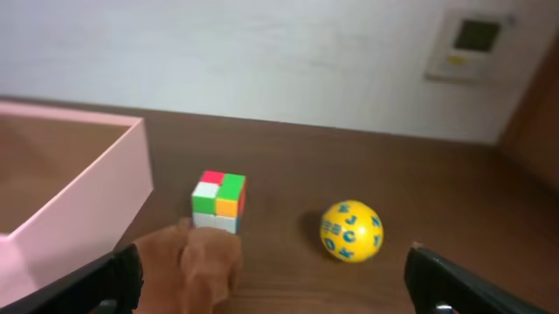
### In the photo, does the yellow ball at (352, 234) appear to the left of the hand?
no

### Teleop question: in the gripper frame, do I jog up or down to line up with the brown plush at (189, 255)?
To aim directly at the brown plush at (189, 255), the end effector must shift, in its own frame, down.

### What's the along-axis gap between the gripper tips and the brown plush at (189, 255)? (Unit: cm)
8.8 centimeters more.

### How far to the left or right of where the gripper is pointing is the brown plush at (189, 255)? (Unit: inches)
2.6 inches left.

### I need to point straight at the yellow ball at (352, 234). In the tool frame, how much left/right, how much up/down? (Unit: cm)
It's 7.3 centimeters right and 11.3 centimeters down in the gripper's frame.

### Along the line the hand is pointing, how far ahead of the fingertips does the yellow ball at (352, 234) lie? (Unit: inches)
Something like 5.8 inches.

